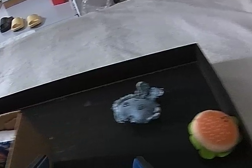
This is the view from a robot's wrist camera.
how wide the blue-grey fabric toy @ 136,107 is? Use centimeters.
=> 6.0
